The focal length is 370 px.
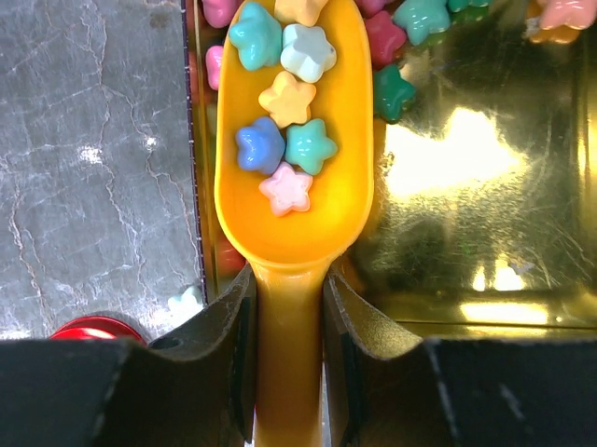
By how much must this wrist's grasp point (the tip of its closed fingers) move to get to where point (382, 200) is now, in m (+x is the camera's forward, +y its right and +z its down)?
(0.035, 0.045, -0.033)

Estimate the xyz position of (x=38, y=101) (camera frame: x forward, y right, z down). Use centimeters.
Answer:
(19.5, -13.9, -6.7)

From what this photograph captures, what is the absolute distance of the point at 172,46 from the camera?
0.195 metres

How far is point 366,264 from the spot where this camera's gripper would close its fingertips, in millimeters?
56

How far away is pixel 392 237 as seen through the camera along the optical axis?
189mm

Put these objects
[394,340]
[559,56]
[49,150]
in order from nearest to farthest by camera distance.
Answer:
[394,340] < [559,56] < [49,150]

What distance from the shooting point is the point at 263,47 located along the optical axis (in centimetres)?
13.6

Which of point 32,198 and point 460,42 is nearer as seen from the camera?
point 460,42

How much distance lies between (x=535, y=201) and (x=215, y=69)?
0.163m

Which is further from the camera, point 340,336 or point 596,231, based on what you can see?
point 596,231

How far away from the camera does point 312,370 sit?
12.6 cm

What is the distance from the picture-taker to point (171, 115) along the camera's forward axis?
0.197 metres

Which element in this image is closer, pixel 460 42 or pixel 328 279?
pixel 328 279

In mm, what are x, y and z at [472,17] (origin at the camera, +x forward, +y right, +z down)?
(167, 81, -96)

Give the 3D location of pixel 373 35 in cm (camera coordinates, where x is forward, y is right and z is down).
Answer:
(16.2, 3.4, -8.5)

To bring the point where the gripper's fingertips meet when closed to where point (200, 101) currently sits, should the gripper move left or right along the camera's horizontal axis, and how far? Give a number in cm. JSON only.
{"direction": "left", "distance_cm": 3.9}

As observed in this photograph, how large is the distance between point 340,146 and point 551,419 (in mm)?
126

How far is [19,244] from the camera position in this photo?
0.655 feet

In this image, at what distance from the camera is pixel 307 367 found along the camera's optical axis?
0.411 ft

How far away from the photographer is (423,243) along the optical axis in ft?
0.625

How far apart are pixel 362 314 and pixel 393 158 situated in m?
0.107

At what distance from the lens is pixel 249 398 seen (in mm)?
109

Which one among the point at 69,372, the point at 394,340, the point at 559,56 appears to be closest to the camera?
the point at 69,372

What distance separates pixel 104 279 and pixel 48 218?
0.150 ft

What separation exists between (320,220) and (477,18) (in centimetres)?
12.2

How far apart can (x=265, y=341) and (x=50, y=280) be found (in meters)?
0.148

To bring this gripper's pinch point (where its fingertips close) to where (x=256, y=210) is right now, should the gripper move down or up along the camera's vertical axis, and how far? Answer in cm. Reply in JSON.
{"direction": "up", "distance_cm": 2.6}
